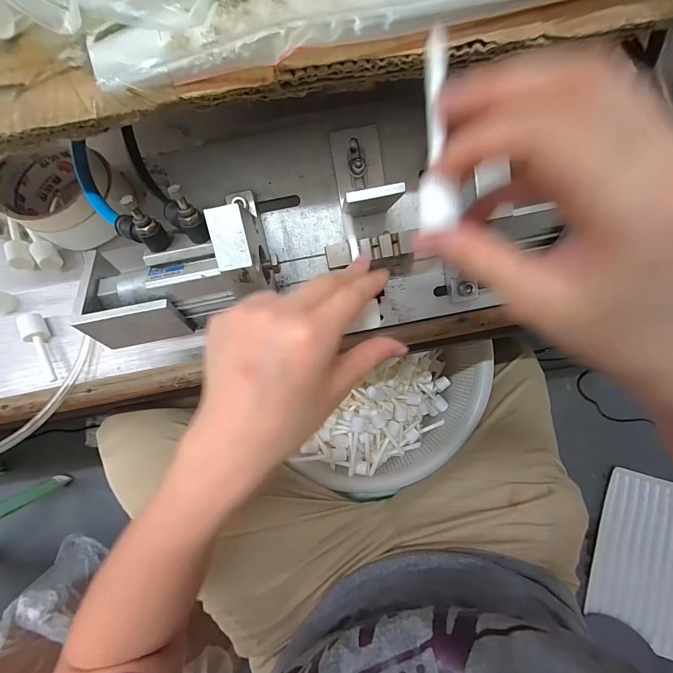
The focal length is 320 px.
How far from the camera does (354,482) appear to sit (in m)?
0.43

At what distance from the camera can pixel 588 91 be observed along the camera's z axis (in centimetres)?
9.7

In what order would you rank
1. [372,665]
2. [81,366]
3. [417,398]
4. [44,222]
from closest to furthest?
[372,665], [44,222], [81,366], [417,398]

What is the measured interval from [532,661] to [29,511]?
4.882ft

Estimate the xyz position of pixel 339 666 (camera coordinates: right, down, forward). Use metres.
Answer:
(0.002, 0.210, 0.202)

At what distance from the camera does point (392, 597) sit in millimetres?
295

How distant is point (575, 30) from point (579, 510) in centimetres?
47.3

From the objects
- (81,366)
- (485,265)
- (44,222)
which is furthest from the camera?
(81,366)

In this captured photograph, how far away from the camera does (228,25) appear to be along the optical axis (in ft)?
0.47

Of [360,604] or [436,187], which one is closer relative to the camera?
[436,187]

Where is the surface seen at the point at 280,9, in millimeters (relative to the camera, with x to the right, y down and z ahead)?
(-25, -144, 140)

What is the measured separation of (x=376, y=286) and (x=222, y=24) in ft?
0.46

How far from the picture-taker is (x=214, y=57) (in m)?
0.14

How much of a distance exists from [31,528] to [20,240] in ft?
4.19

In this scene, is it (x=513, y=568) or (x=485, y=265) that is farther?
(x=513, y=568)

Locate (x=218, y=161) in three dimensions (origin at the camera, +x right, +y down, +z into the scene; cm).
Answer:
(-8.9, -13.2, 23.9)

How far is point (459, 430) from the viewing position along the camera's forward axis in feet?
1.46

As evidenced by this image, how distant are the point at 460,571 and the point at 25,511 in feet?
4.62

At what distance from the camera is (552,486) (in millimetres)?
374

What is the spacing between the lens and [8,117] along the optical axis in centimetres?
16.2

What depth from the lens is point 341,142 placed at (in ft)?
0.76

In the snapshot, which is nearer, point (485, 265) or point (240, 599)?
point (485, 265)

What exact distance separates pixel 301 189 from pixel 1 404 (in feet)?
1.05
